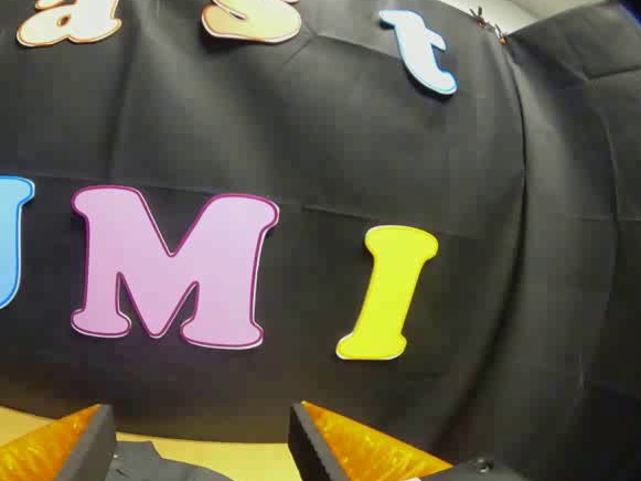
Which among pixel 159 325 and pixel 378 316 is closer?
pixel 159 325

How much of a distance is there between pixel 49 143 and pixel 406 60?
733mm

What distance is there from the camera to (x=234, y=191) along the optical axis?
56.3 centimetres

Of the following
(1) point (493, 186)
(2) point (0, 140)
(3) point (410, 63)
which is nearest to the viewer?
(2) point (0, 140)

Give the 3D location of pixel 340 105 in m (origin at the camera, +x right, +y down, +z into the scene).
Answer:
(0.053, -0.278, 0.616)

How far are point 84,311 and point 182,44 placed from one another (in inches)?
23.05

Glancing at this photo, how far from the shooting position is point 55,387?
510 millimetres

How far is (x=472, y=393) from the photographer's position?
2.517 ft

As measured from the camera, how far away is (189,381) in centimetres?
58.7

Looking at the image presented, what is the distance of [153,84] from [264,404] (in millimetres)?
726

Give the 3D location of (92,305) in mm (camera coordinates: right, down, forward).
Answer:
(-379, 126, 497)

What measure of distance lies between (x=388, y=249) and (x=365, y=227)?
6.7 centimetres

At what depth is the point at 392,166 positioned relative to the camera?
0.652 m

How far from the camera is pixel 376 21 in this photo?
2.101ft

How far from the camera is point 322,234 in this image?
0.618 meters

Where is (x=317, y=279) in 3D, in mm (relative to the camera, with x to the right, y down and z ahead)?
(-4, 77, 625)

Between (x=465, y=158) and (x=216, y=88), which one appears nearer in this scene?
(x=216, y=88)

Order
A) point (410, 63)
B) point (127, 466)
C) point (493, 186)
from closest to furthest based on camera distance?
point (127, 466)
point (410, 63)
point (493, 186)

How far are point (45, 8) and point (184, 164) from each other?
54.7 centimetres

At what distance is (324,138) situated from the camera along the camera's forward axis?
23.94 inches

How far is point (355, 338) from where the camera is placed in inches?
26.37

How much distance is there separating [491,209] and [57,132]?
0.887m
